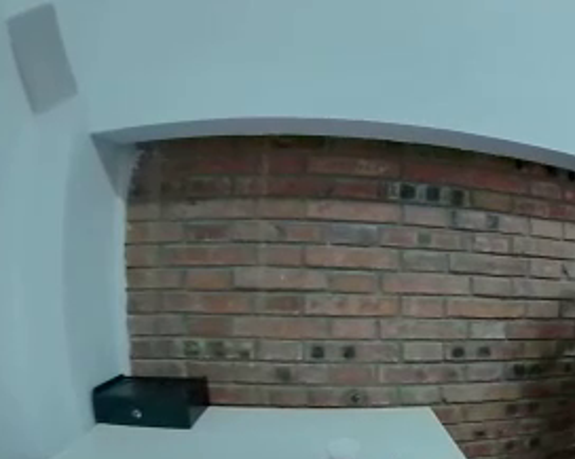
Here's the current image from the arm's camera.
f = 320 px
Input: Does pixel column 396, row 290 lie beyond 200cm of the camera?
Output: No
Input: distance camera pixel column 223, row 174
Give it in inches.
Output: Roughly 33.7in from the viewpoint.
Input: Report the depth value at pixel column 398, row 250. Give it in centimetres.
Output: Close to 76.1cm.
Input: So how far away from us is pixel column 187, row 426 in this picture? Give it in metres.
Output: 0.630m.
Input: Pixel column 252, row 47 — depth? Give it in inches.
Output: 28.7in.
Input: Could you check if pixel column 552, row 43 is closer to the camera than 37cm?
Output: No
